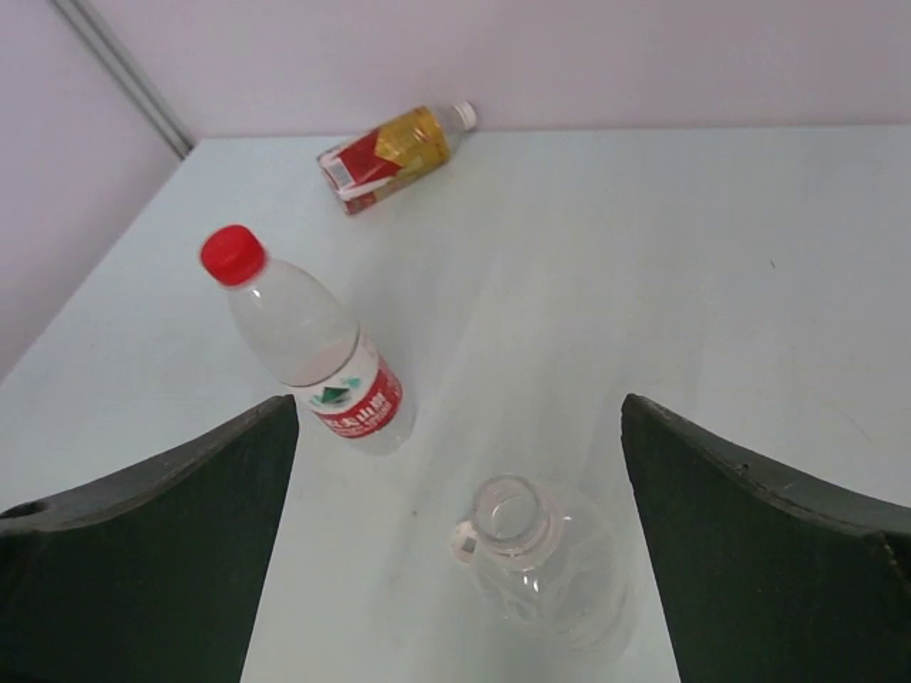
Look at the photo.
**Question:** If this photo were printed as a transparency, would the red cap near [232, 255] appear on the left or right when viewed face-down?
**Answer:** Right

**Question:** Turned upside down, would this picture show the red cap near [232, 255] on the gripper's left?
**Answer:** No

